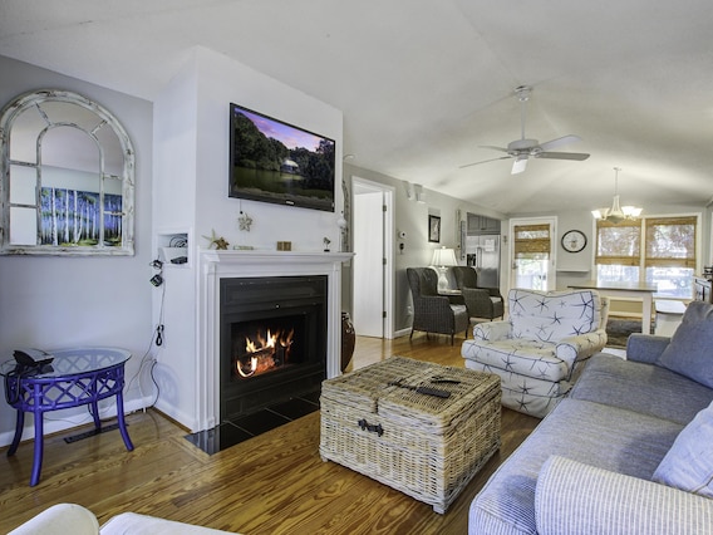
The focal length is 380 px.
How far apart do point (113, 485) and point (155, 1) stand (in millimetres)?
2522

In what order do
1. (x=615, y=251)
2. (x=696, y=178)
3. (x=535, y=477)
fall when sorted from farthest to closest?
1. (x=615, y=251)
2. (x=696, y=178)
3. (x=535, y=477)

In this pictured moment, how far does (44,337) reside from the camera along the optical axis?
243cm

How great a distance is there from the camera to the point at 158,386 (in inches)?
113

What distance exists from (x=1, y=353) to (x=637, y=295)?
20.2 ft

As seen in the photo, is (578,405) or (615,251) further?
(615,251)

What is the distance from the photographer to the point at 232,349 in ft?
9.05

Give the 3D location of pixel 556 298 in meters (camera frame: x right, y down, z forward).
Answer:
(1.67, 0.26, 3.17)

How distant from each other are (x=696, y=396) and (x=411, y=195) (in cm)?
428

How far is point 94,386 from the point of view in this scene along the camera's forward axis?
6.73 feet

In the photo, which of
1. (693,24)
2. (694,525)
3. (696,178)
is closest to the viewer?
(694,525)

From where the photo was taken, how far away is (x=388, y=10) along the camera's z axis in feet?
8.09

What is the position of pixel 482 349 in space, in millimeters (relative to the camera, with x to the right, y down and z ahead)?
(983, 639, 2968)

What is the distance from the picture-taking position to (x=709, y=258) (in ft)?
22.8

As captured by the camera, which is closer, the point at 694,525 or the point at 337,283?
the point at 694,525

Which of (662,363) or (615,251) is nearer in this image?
(662,363)

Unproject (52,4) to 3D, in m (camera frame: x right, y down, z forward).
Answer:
(-1.58, -1.37, 2.01)

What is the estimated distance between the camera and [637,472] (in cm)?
116

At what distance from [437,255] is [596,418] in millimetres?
4609

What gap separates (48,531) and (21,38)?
2645mm

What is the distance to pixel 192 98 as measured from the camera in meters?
2.51

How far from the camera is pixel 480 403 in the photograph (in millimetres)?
1960

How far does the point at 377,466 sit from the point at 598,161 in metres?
6.06
